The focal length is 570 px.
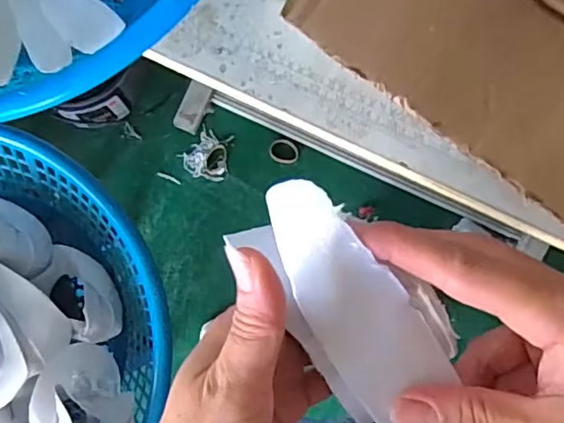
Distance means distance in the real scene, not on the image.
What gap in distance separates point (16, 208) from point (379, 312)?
0.614m

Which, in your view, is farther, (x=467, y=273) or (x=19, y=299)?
(x=19, y=299)

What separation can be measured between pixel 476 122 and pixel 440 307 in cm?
24.3

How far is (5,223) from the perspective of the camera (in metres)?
0.656

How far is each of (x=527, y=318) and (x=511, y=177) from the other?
25.9cm

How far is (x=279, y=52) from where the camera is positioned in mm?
533

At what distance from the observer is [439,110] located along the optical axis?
17.60 inches

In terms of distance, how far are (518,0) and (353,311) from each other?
0.316 m

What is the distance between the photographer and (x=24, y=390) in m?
0.640

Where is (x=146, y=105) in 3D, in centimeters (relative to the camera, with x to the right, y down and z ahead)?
(-28.8, -22.1, 119.4)

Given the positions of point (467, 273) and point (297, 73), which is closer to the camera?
point (467, 273)

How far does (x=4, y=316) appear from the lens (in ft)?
1.956

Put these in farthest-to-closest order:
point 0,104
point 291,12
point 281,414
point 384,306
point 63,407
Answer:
point 63,407 → point 291,12 → point 0,104 → point 281,414 → point 384,306

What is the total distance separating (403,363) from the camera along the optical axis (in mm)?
235

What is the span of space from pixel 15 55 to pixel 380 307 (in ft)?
1.285

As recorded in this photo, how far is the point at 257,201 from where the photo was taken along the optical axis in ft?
4.040

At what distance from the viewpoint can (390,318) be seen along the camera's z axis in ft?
0.774

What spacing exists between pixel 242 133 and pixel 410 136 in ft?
2.357

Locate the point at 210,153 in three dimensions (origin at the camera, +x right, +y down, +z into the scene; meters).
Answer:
(-0.156, -0.121, 1.210)

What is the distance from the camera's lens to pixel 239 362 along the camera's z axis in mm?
211

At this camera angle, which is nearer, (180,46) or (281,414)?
(281,414)

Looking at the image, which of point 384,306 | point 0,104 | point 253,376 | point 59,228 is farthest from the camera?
point 59,228

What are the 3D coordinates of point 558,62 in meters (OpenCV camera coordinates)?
(0.194, -0.104, 0.453)
